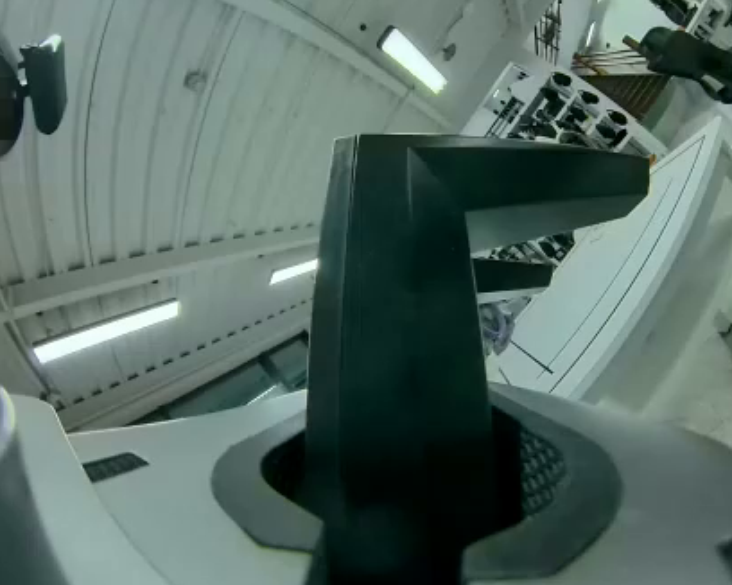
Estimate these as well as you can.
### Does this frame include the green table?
No.

### what is distance of the spot at pixel column 549, row 88 to the camera
Give it in metres.
2.26

### Find the table and give the pixel. Write skip for anything that's not in the picture.
column 641, row 246

### how far away is the spot at pixel column 212, row 131 from the camera in this shot
Give it in metres.
1.63

